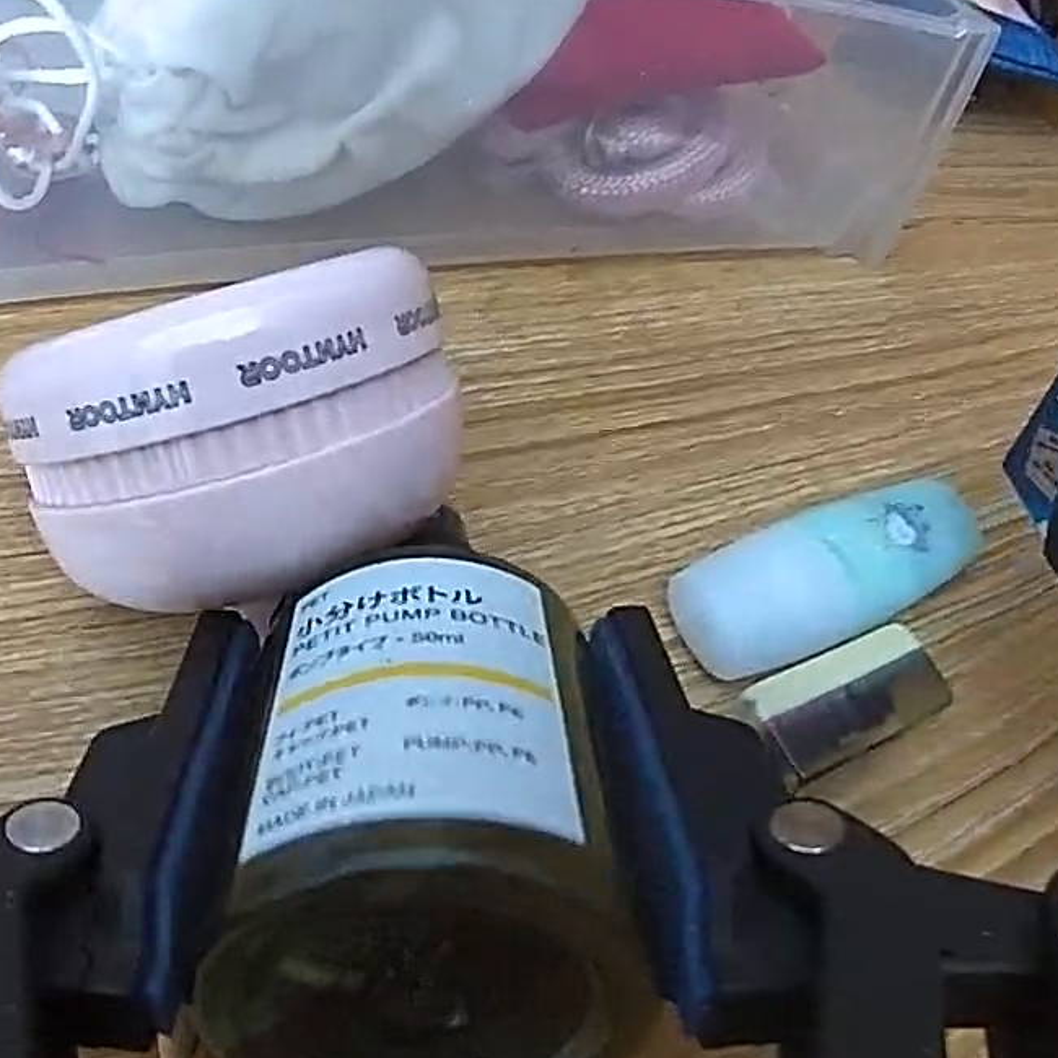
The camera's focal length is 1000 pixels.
Input: Depth-wise, the white drawstring pouch or the pink round case: which comes first?
Output: The pink round case
Input: How long is the pink round case, as best you can tell?
Output: 2.1 inches
Input: Tell me if the pink round case would slide into a 2 inches opening without touching the sides. Reply YES or NO.
Output: YES
Input: In the actual world, the white drawstring pouch at (271, 85) is how far from the pink round case at (227, 445)?
Output: 3.4 inches
